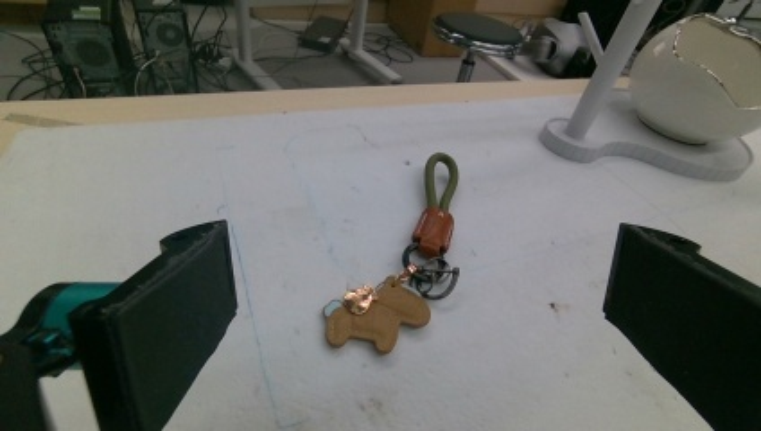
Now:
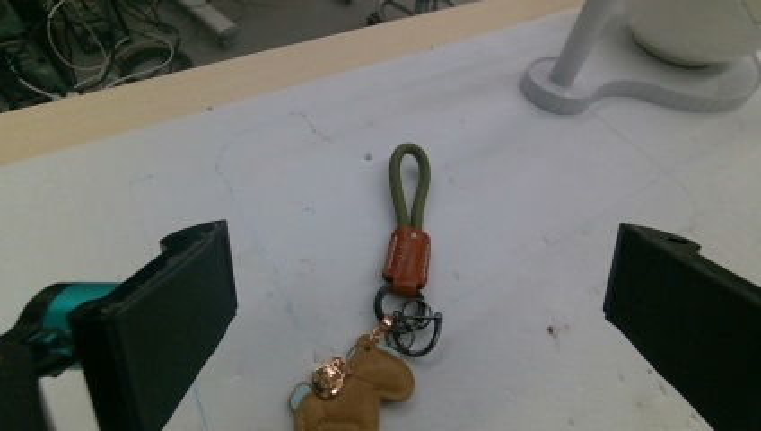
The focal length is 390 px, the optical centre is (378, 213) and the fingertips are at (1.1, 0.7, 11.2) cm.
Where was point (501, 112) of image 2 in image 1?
[522, 151]
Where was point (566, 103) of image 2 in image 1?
[577, 151]
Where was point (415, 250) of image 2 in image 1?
[441, 224]
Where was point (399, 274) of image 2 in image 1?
[426, 237]
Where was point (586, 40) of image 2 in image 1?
[594, 105]
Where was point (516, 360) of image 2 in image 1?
[520, 320]
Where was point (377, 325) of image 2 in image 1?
[403, 271]
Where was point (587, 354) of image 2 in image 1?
[585, 329]
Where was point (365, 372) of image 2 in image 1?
[389, 302]
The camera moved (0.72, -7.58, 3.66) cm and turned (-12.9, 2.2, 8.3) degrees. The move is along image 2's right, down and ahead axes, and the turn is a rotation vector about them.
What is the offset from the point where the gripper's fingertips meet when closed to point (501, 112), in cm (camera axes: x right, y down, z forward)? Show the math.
Match in image 1: (522, 151)
Lens distortion: small
Corrected for the turn = (522, 151) rotated by (12.9, -2.2, -8.3) degrees = (497, 37)
Disparity in y = 37 - 112 = -75 px
Pixels from centre = 37 - 213 = -176 px
Depth = (focal length · move down - pixels from centre · move ahead) / disparity = (390 · (-7.58) - (-176) · 3.66) / (-75) = (-2956.2 - (-644.16)) / (-75) = -2312.04 / (-75) = 30.8 cm
Right of the camera = (x - centre x) · depth / focal length = (501 - 378) · 30.8 / 390 = 9.7 cm
Down from the camera = (y - centre y) · depth / focal length = (112 - 213) · 30.8 / 390 = -8.0 cm
Offset = (right, down, depth) - fingertips = (9.7, -8.0, 30.8) - (1.1, 0.7, 11.2) = (8.6, -8.7, 19.6) cm
Is that point where the fingertips would close? no
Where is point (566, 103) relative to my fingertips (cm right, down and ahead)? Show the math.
Match in image 1: (577, 151)
Lens distortion: small
Corrected for the turn = (577, 151) rotated by (12.9, -2.2, -8.3) degrees = (554, 29)
Disparity in y = 29 - 103 = -74 px
Pixels from centre = 29 - 213 = -184 px
Depth = (focal length · move down - pixels from centre · move ahead) / disparity = (390 · (-7.58) - (-184) · 3.66) / (-74) = (-2956.2 - (-673.44)) / (-74) = -2282.76 / (-74) = 30.8 cm
Right of the camera = (x - centre x) · depth / focal length = (566 - 378) · 30.8 / 390 = 14.8 cm
Down from the camera = (y - centre y) · depth / focal length = (103 - 213) · 30.8 / 390 = -8.7 cm
Offset = (right, down, depth) - fingertips = (14.8, -8.7, 30.8) - (1.1, 0.7, 11.2) = (13.7, -9.4, 19.6) cm
Is that point where the fingertips would close? no
